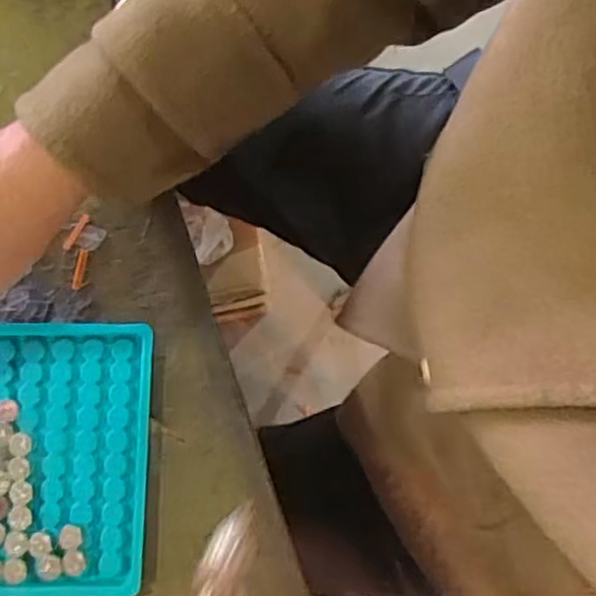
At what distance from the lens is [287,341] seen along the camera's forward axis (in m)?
1.064

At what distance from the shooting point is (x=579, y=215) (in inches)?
8.39

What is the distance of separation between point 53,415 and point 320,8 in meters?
0.242

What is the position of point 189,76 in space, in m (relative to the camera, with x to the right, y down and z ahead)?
(-0.045, -0.091, 0.264)

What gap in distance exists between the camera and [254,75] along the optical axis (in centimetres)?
28.1

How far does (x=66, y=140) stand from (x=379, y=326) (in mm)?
233

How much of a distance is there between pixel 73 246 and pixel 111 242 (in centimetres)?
2.0

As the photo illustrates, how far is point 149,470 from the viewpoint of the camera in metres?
0.356

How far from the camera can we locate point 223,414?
357mm

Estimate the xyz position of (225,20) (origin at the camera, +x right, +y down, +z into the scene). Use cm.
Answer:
(-3.0, -11.3, 25.9)

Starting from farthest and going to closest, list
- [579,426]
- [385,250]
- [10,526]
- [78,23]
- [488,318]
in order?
1. [385,250]
2. [78,23]
3. [10,526]
4. [488,318]
5. [579,426]

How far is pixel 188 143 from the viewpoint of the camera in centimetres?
28.6

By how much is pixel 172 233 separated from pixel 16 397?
116 mm

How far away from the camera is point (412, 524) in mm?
471

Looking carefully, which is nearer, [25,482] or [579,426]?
[579,426]

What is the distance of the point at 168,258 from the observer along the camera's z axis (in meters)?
0.368

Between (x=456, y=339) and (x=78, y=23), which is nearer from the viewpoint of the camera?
(x=456, y=339)

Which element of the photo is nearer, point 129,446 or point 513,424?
point 513,424

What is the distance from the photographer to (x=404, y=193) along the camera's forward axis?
0.473 m

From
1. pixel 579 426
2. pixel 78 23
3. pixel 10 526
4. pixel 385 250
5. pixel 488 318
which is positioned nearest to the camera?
pixel 579 426

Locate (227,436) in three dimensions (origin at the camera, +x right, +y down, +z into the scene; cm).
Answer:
(-3.6, 7.0, 35.5)

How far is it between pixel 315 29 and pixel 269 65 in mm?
25

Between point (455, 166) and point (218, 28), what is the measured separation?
0.110 m
